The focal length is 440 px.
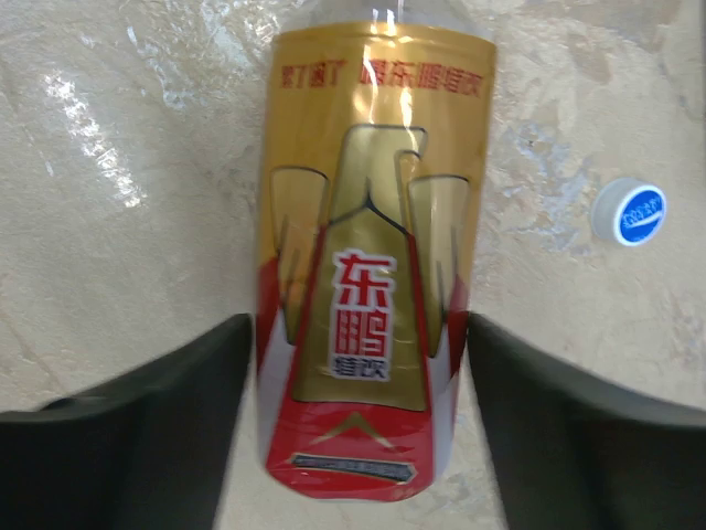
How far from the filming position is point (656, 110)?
7.66 inches

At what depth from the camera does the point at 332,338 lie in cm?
11.2

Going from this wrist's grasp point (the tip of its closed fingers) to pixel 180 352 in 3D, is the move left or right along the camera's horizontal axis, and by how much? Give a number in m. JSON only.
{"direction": "left", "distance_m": 0.043}

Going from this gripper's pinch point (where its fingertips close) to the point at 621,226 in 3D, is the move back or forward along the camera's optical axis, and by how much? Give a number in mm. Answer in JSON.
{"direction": "forward", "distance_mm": 46}

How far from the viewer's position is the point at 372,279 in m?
0.109

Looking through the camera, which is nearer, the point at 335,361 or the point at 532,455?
the point at 532,455

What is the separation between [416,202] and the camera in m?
0.106

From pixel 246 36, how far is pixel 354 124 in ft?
0.219

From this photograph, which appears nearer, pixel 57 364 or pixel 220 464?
pixel 220 464

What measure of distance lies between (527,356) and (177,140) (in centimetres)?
12.8

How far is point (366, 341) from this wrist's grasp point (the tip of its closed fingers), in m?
0.038

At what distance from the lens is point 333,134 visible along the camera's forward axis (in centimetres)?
10.4

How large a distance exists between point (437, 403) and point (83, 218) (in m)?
0.131

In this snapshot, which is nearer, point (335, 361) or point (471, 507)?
point (335, 361)

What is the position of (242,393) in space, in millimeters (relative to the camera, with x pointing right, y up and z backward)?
(-37, -38, -135)

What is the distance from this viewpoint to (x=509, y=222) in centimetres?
19.5

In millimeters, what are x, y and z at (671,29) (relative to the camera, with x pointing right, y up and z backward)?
(131, 102, -181)

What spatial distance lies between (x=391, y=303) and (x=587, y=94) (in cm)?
14.1

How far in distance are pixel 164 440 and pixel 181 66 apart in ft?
0.374

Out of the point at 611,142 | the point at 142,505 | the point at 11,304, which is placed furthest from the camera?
the point at 611,142

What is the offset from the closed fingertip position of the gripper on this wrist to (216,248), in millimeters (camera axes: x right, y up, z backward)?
(-53, 26, -13)

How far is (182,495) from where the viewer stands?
0.091 m

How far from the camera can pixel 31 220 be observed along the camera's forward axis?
14.2cm

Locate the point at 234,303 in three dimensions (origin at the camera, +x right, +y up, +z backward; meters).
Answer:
(-0.051, -0.013, -0.173)

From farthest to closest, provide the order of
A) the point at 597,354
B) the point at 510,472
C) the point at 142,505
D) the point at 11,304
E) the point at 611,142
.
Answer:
the point at 597,354
the point at 611,142
the point at 11,304
the point at 510,472
the point at 142,505

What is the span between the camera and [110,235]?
0.495 ft
